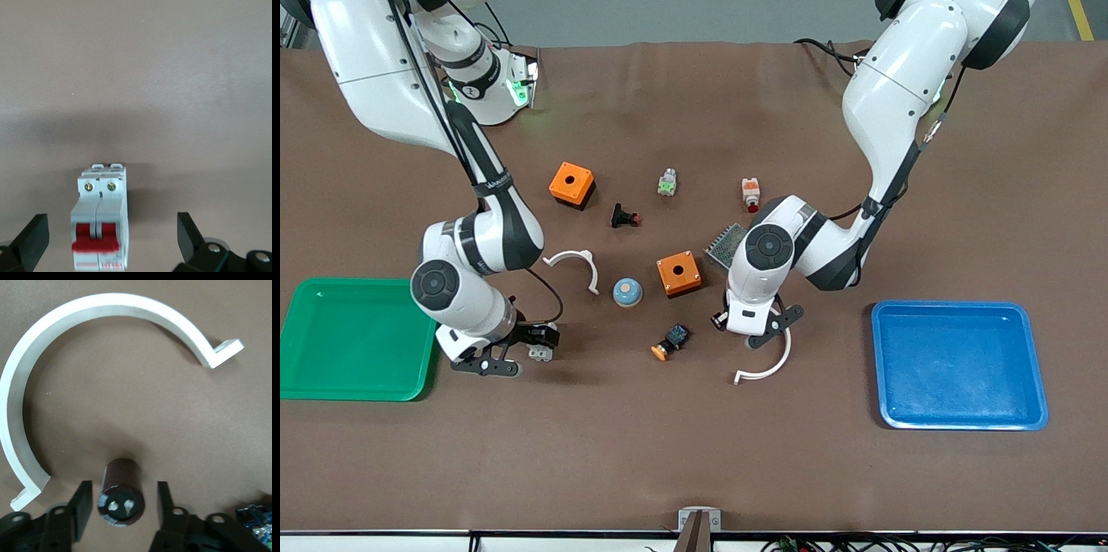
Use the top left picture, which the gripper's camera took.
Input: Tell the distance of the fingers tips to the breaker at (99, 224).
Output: approximately 1.5 cm
